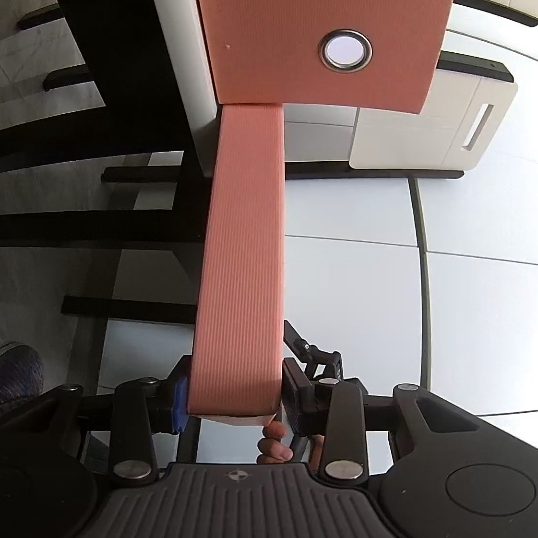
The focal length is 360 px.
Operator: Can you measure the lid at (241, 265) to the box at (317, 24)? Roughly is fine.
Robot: 12 cm.
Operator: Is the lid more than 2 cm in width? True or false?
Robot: True.
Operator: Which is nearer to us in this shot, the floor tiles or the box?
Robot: The box.
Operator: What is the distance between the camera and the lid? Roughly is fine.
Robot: 14 cm.
